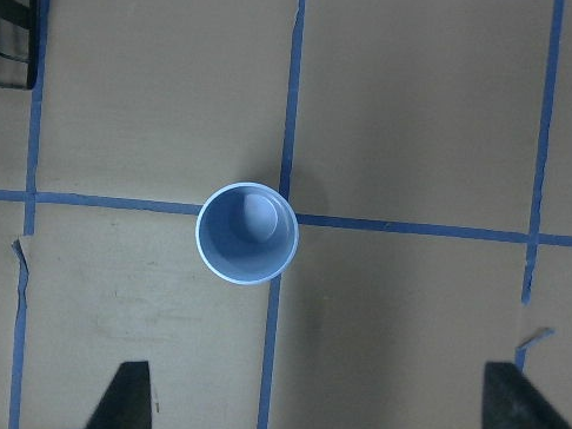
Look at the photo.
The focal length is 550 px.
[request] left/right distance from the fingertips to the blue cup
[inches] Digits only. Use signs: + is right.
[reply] -1.4
